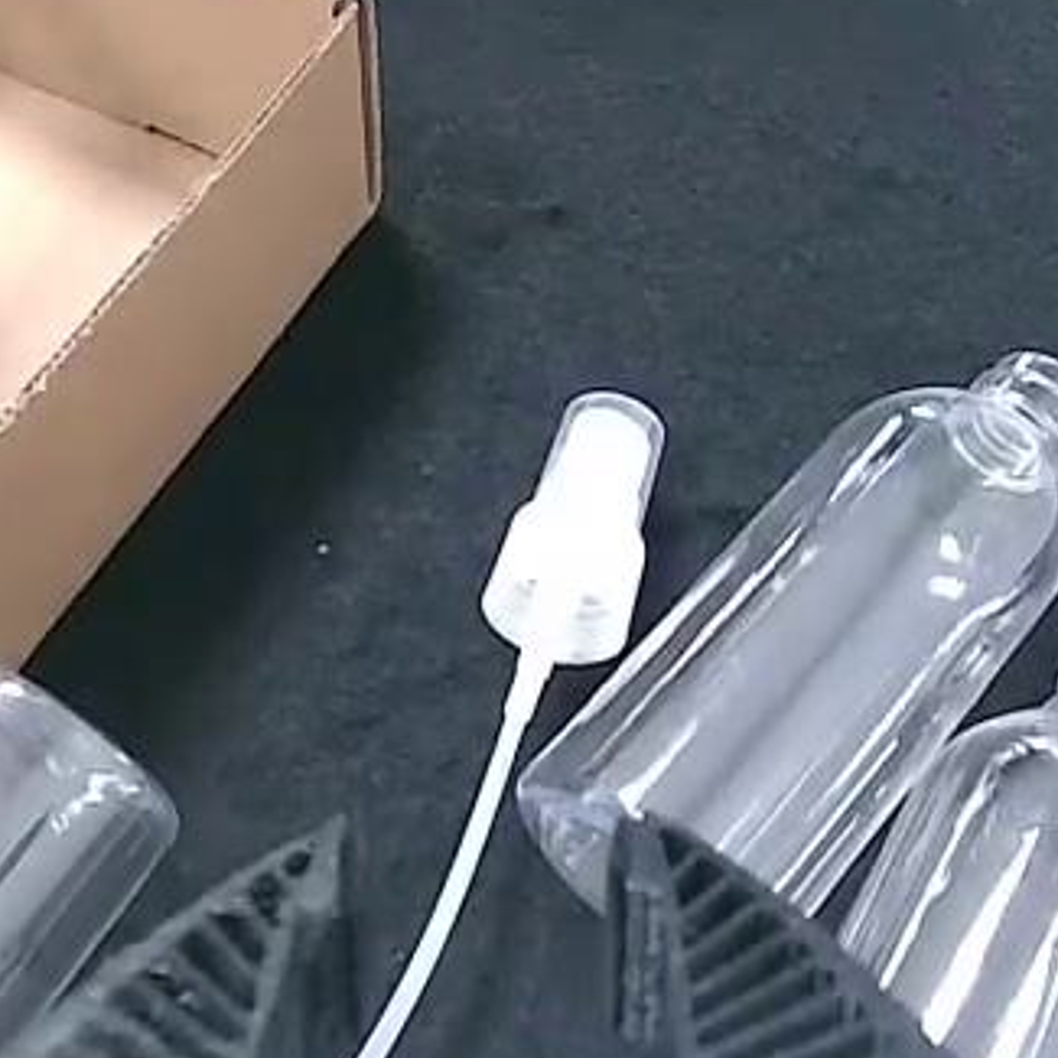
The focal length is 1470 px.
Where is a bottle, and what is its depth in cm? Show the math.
Location: (786, 704)
Edge pixels: (729, 545), (942, 737)
Size in pixels = √((942 - 729)² + (737 - 545)²) = 287 px
Physical size ≈ 3.9 cm
Depth = focal length · physical size / size in pixels = 1470 · 3.9 / 287 = 20.0 cm
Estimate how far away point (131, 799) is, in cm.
18.6
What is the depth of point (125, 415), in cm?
22.1
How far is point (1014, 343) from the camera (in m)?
0.26
